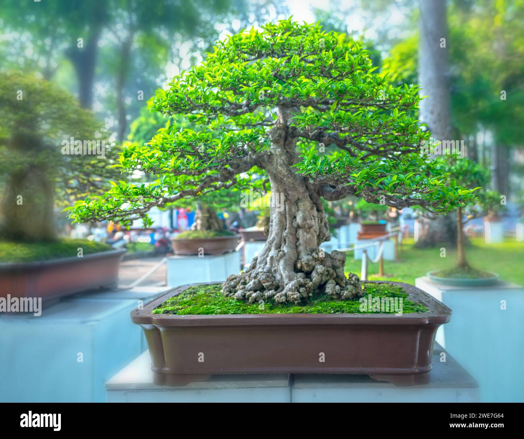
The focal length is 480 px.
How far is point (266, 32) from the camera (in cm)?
114.7
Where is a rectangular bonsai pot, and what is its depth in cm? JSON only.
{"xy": [293, 342], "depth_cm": 104.2}
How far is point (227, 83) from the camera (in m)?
1.090
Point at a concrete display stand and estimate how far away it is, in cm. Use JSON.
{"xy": [294, 388], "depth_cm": 105.1}
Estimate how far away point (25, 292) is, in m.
1.491
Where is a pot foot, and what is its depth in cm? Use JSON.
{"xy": [403, 379], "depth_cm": 103.5}
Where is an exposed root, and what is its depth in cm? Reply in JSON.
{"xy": [298, 282], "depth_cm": 118.3}
